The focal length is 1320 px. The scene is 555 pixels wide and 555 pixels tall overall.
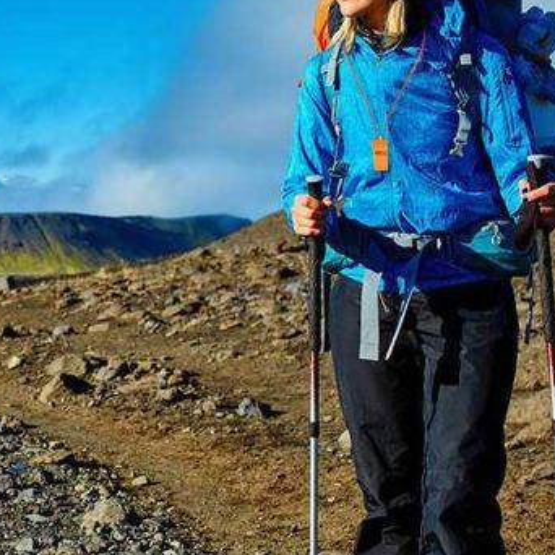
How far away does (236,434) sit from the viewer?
12651 millimetres

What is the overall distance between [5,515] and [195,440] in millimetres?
3119

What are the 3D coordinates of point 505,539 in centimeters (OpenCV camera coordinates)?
(147, 169, 848)

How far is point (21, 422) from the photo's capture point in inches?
543

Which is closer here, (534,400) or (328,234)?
(328,234)

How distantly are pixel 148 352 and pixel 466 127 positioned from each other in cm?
1258

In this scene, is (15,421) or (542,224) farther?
(15,421)

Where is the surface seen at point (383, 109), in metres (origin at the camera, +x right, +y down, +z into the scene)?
(0.43, -0.67, 5.26)

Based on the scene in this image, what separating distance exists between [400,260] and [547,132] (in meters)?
0.79

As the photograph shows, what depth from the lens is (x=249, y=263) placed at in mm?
23534

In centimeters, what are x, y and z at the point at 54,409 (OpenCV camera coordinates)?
(-247, 146, 1459)

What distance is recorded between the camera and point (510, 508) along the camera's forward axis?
9.23 metres

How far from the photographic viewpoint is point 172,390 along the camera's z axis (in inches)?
565

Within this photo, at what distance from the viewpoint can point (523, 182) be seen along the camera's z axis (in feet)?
16.7

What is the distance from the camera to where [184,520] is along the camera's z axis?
9.69 meters

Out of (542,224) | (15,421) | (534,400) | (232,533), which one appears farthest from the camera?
(15,421)

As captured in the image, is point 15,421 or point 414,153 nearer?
point 414,153

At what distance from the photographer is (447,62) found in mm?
5210

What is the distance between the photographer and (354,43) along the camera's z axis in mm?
5391

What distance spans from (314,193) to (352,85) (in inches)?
18.8

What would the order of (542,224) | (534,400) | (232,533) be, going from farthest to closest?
(534,400) > (232,533) > (542,224)

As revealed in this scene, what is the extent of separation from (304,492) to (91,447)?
118 inches

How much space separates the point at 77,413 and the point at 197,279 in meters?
8.26
